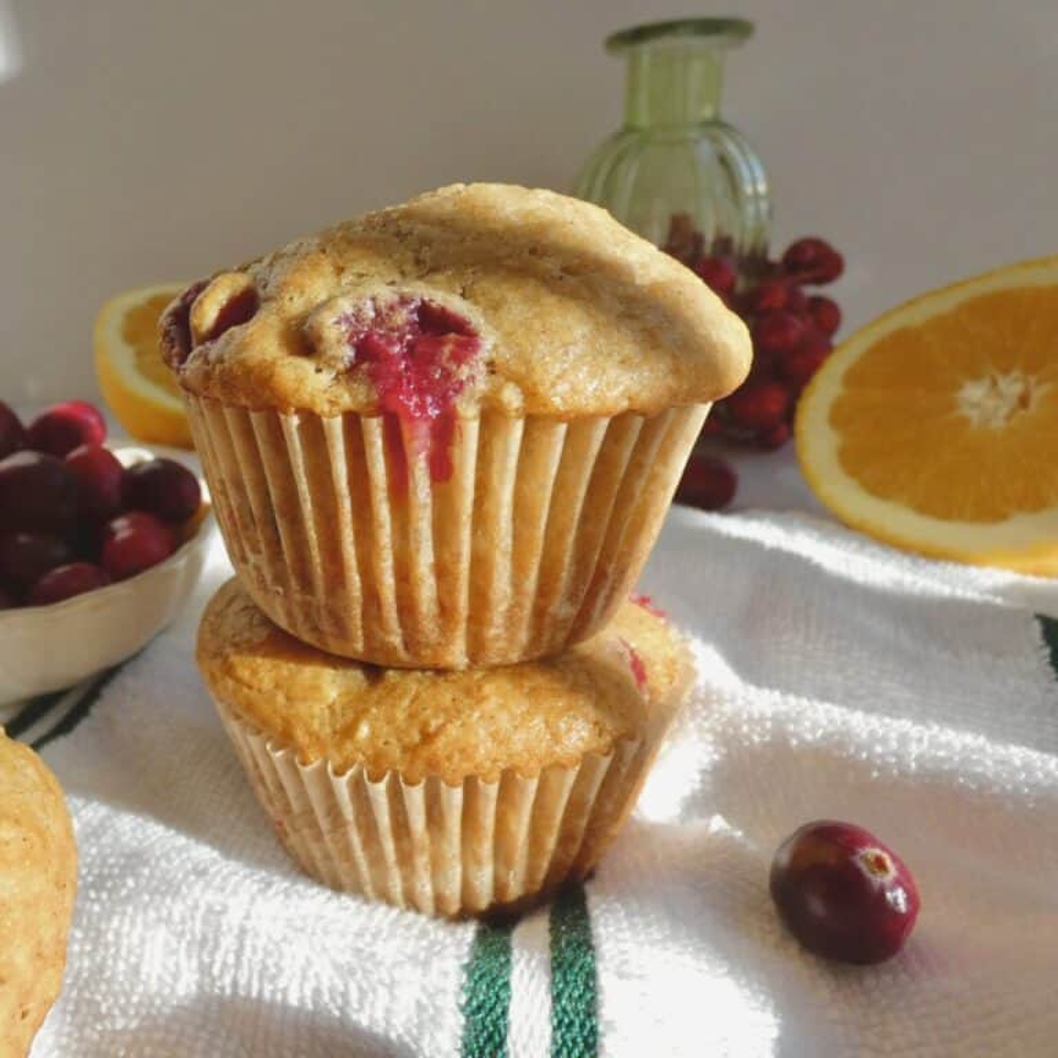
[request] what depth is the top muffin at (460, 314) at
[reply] Its depth is about 17.2 centimeters.
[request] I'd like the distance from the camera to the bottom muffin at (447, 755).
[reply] The bottom muffin at (447, 755) sits about 18.5 centimeters away.
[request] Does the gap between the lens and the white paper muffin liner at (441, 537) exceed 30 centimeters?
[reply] No
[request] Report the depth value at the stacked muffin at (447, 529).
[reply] The depth is 18.2 centimeters.
